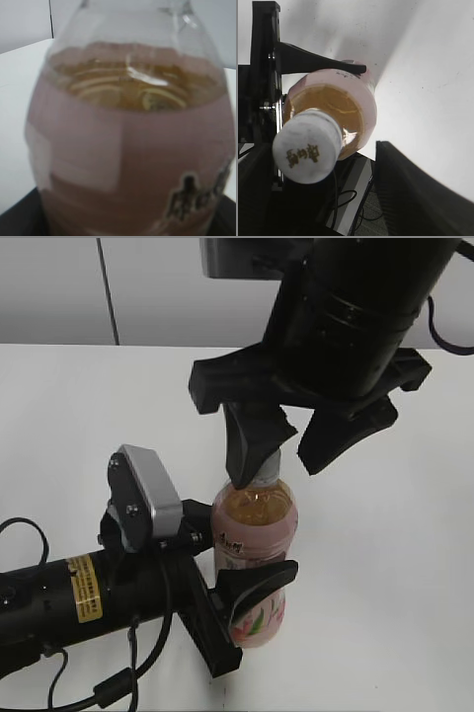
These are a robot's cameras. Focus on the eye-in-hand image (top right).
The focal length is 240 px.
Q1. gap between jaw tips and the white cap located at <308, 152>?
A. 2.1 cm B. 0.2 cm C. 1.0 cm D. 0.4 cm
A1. A

